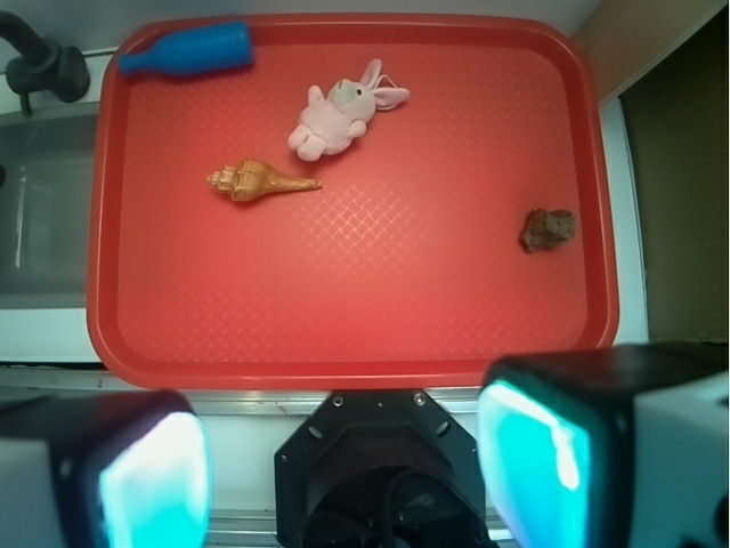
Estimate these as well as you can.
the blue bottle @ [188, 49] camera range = 28.5 centimeters
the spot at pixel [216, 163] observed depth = 30.2 centimeters
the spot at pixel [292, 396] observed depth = 28.9 centimeters
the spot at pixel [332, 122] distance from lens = 27.5 centimeters
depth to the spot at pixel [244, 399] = 28.9 centimeters
